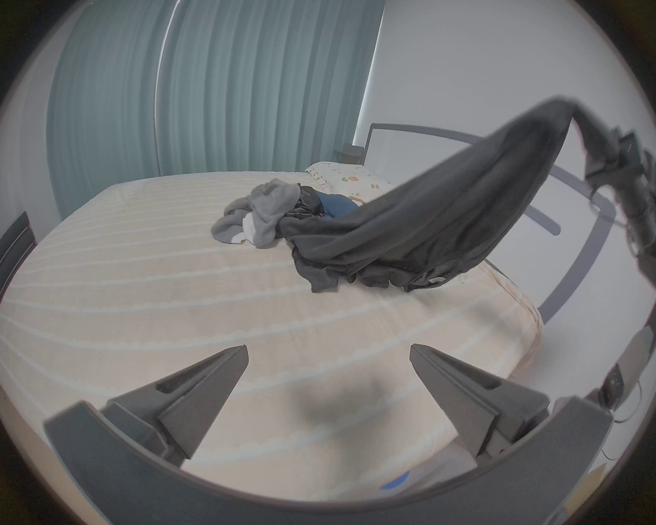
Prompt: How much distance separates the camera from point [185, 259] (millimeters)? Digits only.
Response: 329

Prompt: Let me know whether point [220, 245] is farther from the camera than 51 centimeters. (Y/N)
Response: N

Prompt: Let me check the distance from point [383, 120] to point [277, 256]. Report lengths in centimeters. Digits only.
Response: 127.4

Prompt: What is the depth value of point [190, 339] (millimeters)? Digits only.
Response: 206

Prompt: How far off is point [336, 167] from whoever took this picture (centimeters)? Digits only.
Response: 103.6

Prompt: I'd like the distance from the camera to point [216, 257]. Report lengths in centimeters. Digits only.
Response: 35.4

